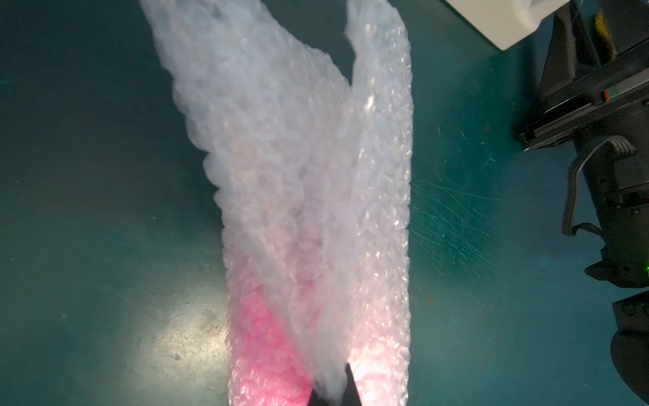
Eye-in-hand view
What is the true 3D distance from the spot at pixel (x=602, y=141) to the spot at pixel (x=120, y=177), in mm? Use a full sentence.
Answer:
The segment joining the spot at pixel (x=602, y=141) and the spot at pixel (x=120, y=177) has a length of 275 mm.
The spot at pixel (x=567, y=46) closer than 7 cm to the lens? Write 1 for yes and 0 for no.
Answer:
0
